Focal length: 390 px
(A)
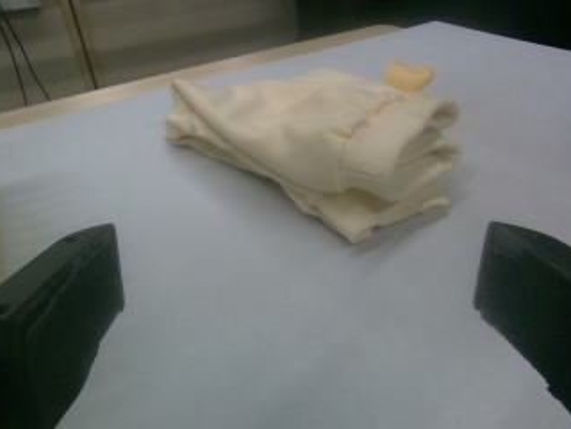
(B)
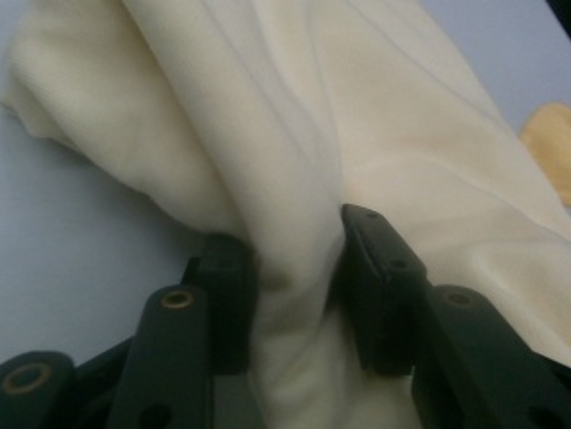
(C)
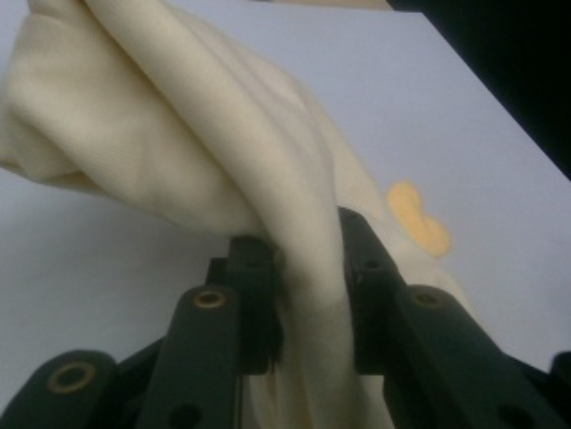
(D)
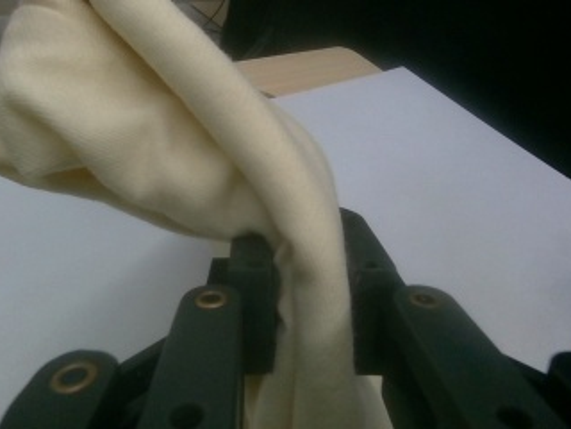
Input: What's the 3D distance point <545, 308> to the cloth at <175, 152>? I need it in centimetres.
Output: ~33.3 cm.
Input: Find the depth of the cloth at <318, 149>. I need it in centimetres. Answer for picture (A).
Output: ~20.8 cm.
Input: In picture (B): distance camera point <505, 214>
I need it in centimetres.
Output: ~11.5 cm.
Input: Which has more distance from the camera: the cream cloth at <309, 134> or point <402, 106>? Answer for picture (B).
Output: Point <402, 106>.
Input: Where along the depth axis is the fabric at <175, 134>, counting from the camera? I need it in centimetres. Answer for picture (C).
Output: ~8.8 cm.
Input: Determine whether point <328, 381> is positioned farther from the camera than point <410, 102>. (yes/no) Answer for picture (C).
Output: No.
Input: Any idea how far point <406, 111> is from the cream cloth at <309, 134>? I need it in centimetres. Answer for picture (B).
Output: ~4.1 cm.
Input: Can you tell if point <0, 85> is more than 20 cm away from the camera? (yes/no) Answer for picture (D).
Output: No.
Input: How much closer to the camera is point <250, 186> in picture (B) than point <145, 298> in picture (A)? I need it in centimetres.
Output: 11.5 cm.
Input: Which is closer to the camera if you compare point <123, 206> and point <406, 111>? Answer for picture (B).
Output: Point <123, 206>.
